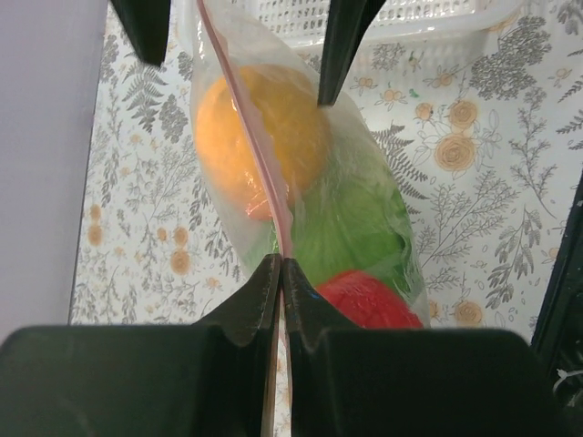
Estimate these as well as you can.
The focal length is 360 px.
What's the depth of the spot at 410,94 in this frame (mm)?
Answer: 399 mm
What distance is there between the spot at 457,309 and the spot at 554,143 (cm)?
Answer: 19.3 cm
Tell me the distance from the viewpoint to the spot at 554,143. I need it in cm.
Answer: 34.4 cm
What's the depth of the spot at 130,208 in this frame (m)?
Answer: 0.598 m
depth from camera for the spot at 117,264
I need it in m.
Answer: 0.618 m
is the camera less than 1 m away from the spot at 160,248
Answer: yep
